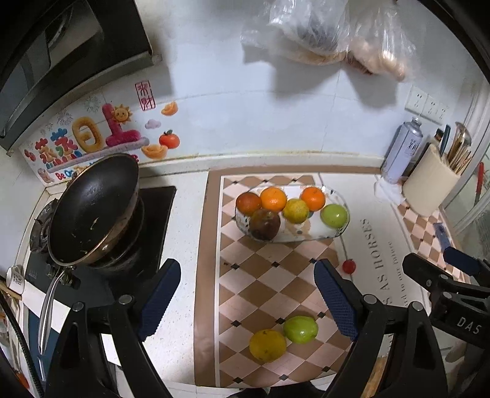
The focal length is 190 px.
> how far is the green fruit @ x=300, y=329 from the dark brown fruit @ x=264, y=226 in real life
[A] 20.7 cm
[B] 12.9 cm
A
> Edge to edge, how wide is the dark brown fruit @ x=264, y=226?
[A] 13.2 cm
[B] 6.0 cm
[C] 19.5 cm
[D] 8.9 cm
B
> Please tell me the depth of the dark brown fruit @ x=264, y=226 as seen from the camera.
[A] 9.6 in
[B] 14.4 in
B
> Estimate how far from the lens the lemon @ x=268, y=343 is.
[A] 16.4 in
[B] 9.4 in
B
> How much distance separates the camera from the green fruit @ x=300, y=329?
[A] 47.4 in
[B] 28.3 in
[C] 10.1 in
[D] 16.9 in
C
